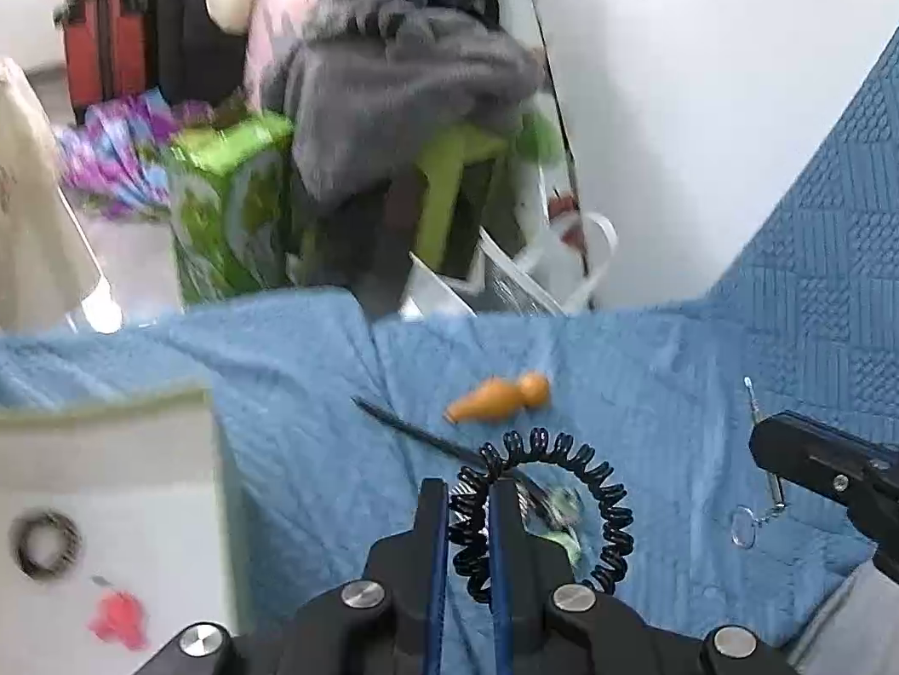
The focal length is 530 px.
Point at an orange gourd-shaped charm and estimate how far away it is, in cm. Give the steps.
Location: (496, 399)
Edge pixels: (446, 418), (549, 380)
Span in pixels = √((549 − 446)² + (418 − 380)²) = 110 px
Physical span ≈ 8.3 cm
Distance from the camera = focal length × physical span / span in pixels = 530 × 8.3 / 110 = 40.0 cm
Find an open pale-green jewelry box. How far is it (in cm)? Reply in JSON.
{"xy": [31, 421], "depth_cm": 20.0}
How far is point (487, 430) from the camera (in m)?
0.374
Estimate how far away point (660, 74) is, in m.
0.630
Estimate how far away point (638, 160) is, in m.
0.713
